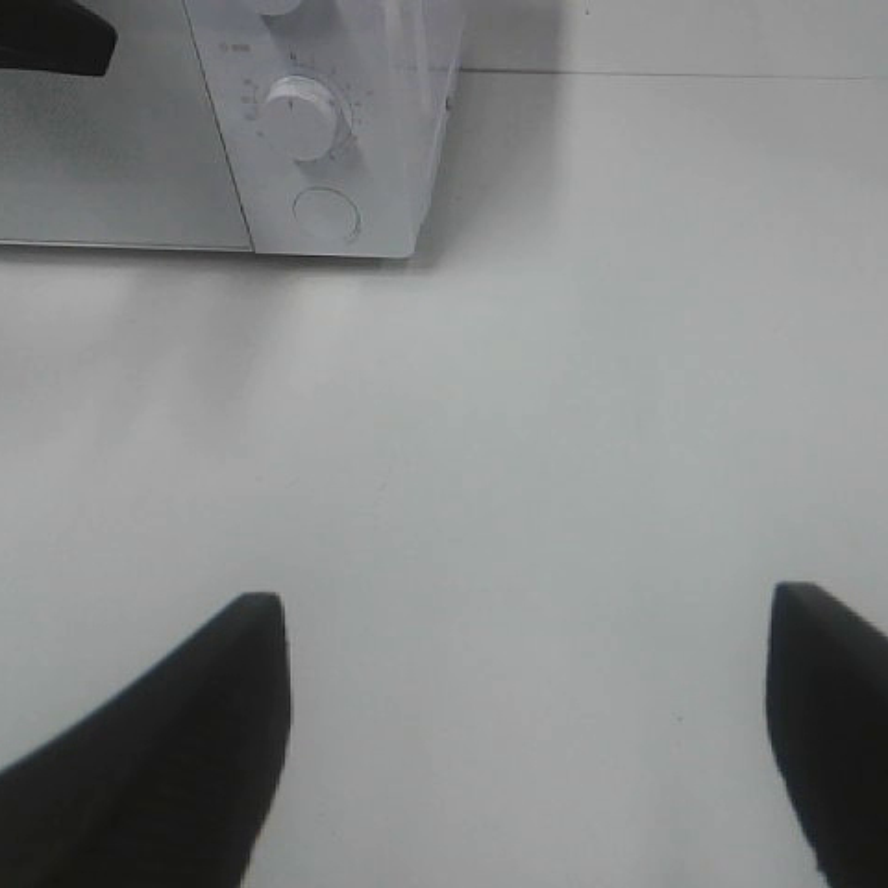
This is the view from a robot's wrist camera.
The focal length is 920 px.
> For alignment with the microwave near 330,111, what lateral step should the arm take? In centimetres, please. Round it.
left 8
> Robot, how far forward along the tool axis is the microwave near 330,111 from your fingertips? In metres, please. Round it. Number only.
0.37
